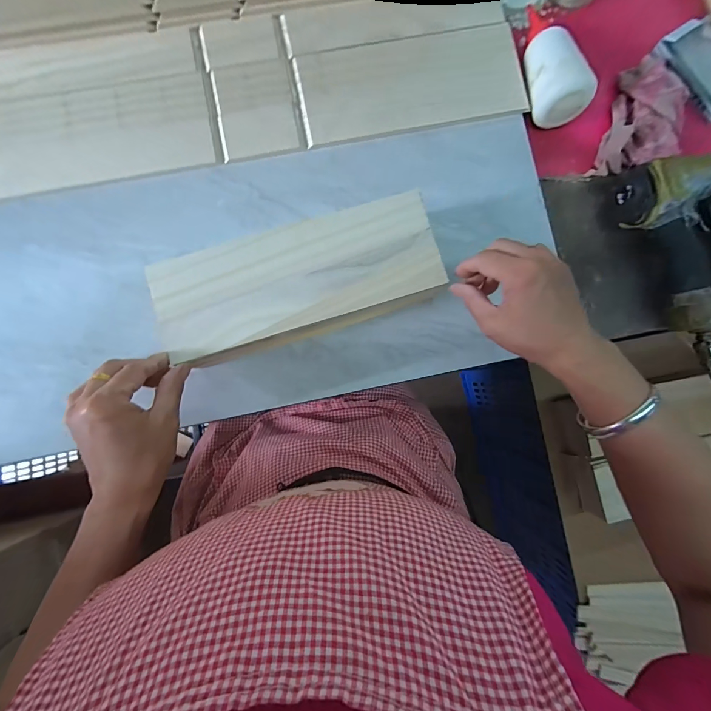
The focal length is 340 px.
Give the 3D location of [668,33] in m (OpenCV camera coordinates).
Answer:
(0.415, -0.427, 0.451)

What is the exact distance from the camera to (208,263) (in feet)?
1.106

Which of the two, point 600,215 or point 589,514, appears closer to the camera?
point 600,215

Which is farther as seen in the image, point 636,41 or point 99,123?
point 636,41

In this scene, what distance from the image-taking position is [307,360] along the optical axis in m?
0.386

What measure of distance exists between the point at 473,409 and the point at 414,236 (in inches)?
31.57

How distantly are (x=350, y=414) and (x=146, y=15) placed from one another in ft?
1.731

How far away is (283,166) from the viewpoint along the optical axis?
40.6 centimetres

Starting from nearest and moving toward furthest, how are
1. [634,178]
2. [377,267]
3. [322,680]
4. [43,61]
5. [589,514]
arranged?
1. [322,680]
2. [377,267]
3. [634,178]
4. [43,61]
5. [589,514]

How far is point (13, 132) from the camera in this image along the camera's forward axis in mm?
394

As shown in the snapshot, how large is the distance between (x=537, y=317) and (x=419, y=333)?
0.143m

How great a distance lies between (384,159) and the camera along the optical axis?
1.343 ft

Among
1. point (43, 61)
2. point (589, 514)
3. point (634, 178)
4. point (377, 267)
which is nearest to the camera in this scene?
point (377, 267)

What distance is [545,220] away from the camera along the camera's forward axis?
408 mm

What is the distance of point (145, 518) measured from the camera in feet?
0.906

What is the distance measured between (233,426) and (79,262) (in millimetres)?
261

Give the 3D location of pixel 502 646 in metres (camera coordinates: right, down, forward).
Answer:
(0.061, 0.121, 0.142)

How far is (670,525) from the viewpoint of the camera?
0.266 m

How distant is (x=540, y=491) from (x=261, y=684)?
0.813 meters

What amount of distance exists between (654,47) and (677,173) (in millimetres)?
241

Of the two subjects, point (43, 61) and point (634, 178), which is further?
point (43, 61)

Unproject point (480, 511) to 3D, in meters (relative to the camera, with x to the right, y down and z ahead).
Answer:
(0.375, 0.467, 1.017)

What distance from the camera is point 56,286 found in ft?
1.272
